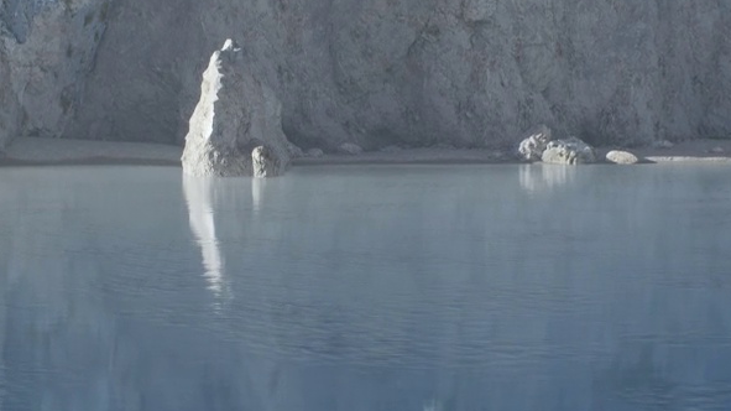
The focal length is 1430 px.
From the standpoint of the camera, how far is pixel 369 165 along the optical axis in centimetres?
5769

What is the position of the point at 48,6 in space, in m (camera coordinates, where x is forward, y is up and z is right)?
(62.38, 8.72, -13.90)

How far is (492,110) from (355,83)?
631 centimetres

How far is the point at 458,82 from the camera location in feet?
205

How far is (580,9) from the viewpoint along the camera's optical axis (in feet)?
207

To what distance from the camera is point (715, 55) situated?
65.1m

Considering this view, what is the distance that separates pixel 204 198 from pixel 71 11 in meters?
25.2

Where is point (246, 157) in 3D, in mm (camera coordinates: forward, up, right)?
(52879, 1760, -4394)

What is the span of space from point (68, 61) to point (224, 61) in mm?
12706

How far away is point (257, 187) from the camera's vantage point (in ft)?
151

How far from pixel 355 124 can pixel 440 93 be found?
4.24 metres

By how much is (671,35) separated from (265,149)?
21560mm

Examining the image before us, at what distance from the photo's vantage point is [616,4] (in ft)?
208

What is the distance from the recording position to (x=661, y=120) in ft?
210

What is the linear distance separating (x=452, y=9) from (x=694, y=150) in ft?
38.8

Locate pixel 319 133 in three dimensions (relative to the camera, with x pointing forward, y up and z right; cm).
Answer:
(6474, 327, -208)

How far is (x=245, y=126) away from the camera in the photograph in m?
53.2

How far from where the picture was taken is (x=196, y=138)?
178ft
